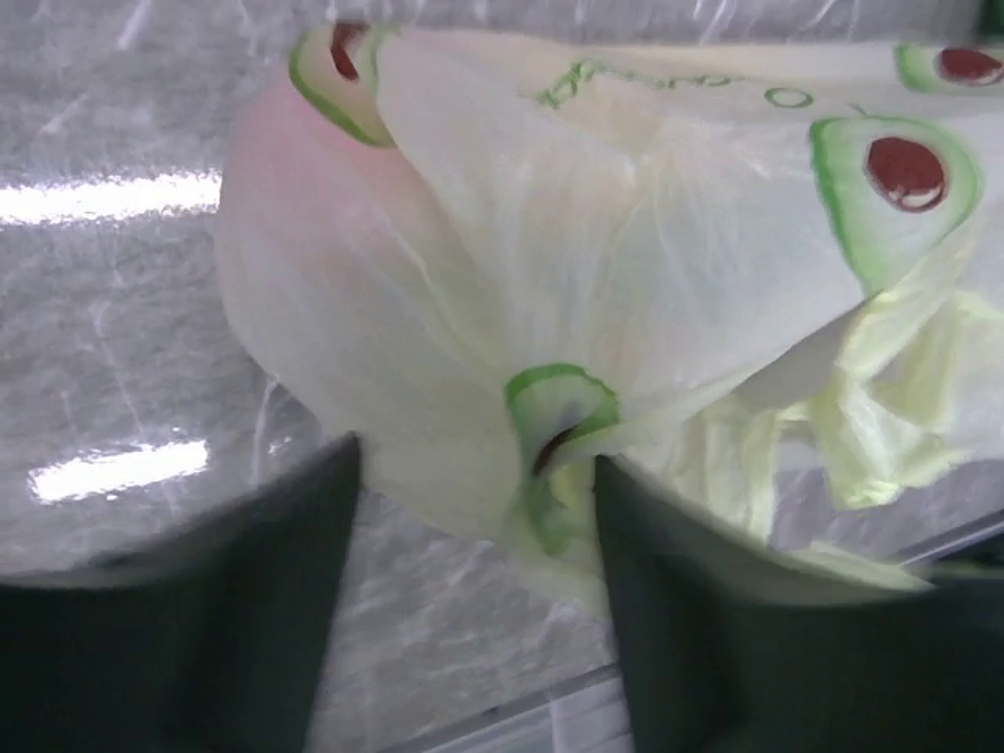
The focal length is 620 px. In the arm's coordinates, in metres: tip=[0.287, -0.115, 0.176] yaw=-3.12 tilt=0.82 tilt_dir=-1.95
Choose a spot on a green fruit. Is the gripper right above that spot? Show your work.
Green fruit: at (898, 181)
Where the gripper would land: (358, 368)
Gap right in the picture ≈ 0.094 m
Gap up in the picture ≈ 0.067 m
Picture right, in the arm's axes = (cos(yaw), sin(yaw)) = (cos(-3.12), sin(-3.12)) = (-1.000, -0.022)
Picture up, in the arm's axes = (-sin(yaw), cos(yaw)) = (0.022, -1.000)
Move = gap right * picture right + gap up * picture up = 0.094 * (-1.000, -0.022) + 0.067 * (0.022, -1.000) = (-0.093, -0.069) m
Goal = tip + move = (0.287, -0.115) + (-0.093, -0.069) = (0.194, -0.184) m
Length of the move = sqrt((-0.093)^2 + (-0.069)^2) = 0.116 m
Lined up (within 0.02 m)? 0.116 >= 0.02, so no
